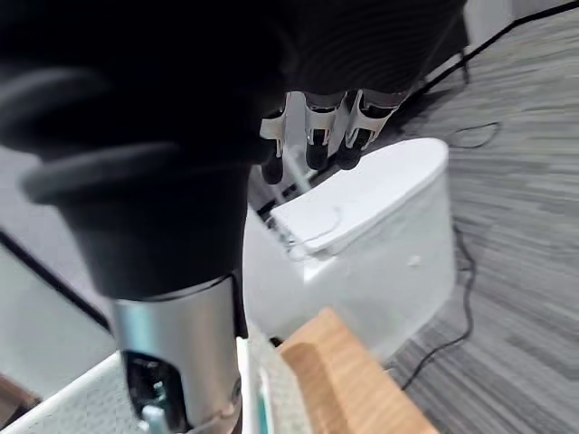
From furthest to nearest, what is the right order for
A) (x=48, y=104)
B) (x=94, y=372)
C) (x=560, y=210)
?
(x=560, y=210) → (x=94, y=372) → (x=48, y=104)

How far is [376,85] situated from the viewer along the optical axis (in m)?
0.08

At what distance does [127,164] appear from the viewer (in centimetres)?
4.0

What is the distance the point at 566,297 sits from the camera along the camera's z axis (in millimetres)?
658

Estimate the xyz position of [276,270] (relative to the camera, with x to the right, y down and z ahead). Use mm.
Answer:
(-11, 74, 489)

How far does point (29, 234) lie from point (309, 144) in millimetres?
266

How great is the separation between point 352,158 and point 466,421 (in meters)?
0.73

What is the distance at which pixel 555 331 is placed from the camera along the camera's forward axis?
62.1cm

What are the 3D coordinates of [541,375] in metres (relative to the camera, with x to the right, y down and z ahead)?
(0.554, 0.313, 0.575)

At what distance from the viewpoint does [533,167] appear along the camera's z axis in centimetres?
103.4

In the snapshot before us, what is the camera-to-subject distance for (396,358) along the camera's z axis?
786 mm

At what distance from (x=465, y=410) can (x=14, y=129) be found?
0.84 m

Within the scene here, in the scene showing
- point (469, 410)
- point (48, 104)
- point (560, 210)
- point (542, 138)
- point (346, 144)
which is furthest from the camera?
point (542, 138)

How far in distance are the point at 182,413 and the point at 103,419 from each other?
28.3 cm

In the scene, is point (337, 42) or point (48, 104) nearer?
point (48, 104)

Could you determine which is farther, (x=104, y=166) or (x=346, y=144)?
(x=346, y=144)

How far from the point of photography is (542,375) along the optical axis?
0.57 metres

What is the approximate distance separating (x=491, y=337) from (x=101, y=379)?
0.83 metres

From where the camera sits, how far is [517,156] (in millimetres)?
1132

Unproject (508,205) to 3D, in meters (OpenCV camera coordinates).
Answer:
(0.797, -0.084, 0.961)

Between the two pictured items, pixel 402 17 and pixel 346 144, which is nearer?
pixel 402 17

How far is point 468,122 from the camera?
62.04 inches

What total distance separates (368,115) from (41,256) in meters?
0.30
